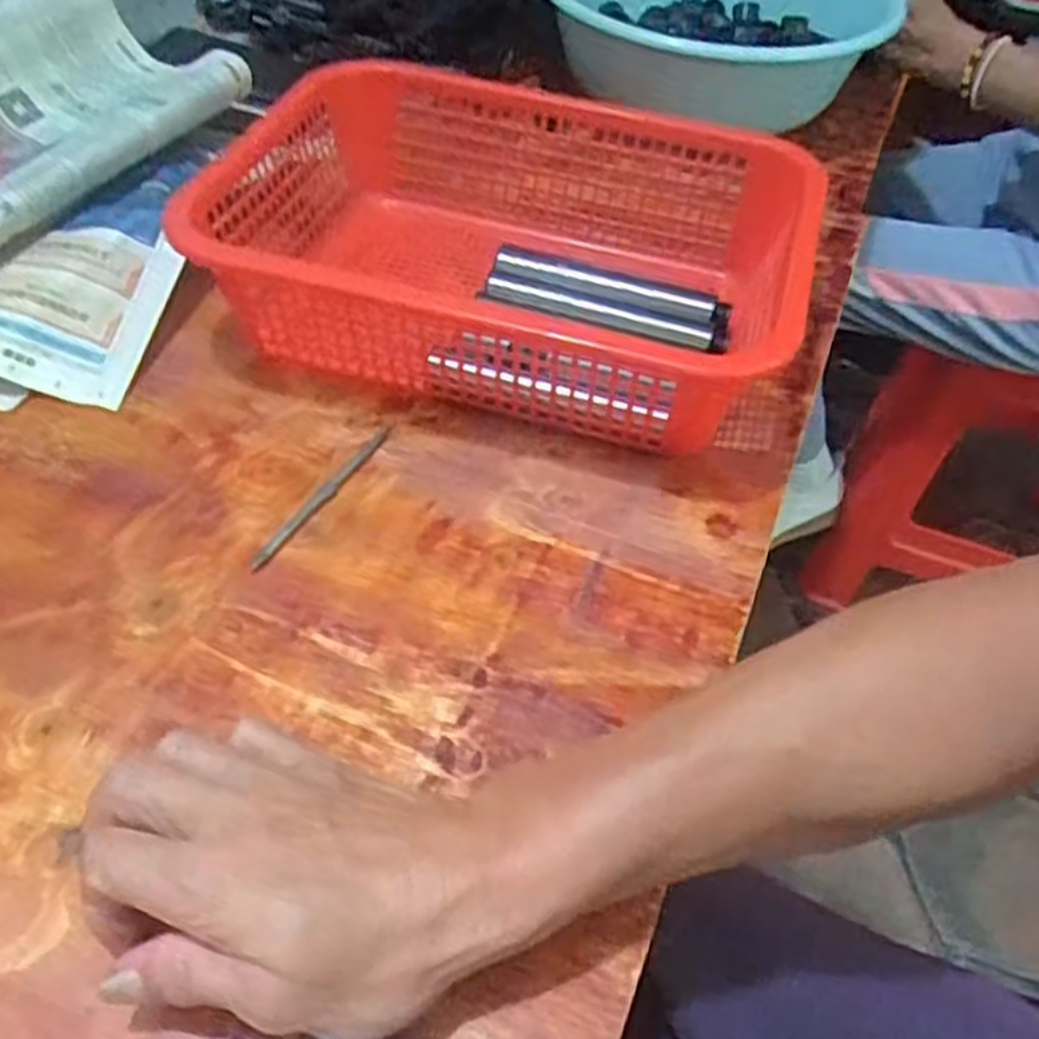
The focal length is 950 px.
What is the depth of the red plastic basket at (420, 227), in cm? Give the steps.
Opposite edges: (167, 206), (806, 332)
True size ≈ 39.7 cm
Size in the image = √((806 − 167)² + (332 − 206)²) = 651 px
Distance = focal length × true size ÷ size in the image = 950 × 39.7 ÷ 651 = 57.9 cm
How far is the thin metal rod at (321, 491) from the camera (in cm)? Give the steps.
Opposite edges: (391, 428), (251, 568)
True size ≈ 10.2 cm
Size in the image = √((391 − 251)² + (568 − 428)²) = 198 px
Distance = focal length × true size ÷ size in the image = 950 × 10.2 ÷ 198 = 48.9 cm
